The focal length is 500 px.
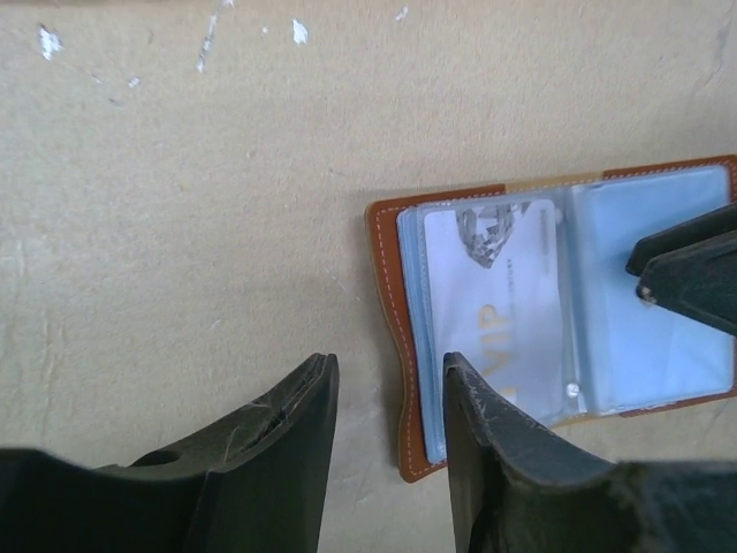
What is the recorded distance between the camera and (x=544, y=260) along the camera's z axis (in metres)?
0.182

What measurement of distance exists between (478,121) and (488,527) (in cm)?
15.3

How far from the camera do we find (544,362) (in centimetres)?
18.8

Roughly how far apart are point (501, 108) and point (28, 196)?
157 millimetres

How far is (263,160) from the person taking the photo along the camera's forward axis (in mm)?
166

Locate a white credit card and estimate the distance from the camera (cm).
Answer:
[495,310], 17.9 cm

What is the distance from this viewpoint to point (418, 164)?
0.179m

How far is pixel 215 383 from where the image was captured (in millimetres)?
169

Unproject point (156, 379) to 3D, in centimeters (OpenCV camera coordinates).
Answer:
(-6.8, 3.3, 16.5)

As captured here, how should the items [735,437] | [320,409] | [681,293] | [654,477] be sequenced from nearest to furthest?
[654,477] → [320,409] → [681,293] → [735,437]

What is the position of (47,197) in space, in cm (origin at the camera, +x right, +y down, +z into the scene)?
(-9.3, -2.3, 15.3)

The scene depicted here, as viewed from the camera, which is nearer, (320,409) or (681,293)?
(320,409)

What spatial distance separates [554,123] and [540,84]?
0.052 ft

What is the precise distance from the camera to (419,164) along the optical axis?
17.9cm

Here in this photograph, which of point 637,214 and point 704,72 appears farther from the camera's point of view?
point 704,72

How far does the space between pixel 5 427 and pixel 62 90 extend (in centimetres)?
10.1

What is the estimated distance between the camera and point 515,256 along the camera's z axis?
17.8cm

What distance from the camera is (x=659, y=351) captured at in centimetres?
19.0
